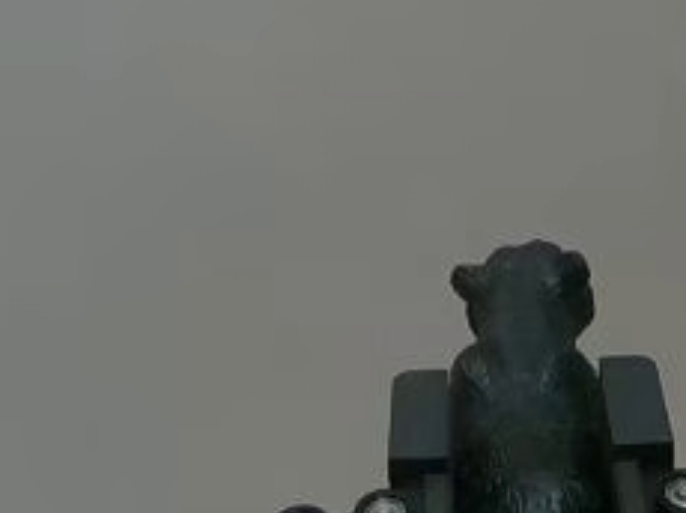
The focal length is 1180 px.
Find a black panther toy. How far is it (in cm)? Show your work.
Location: (532, 433)
Edges: (453, 466), (611, 436)
Apparent span = √((611 − 453)² + (466 − 436)²) = 161 px
Real span ≈ 2.3 cm
Distance from the camera = focal length × real span / apparent span = 1180 × 2.3 / 161 = 16.9 cm
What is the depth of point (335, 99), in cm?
24.5
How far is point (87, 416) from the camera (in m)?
0.247
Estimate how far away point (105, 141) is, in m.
0.225
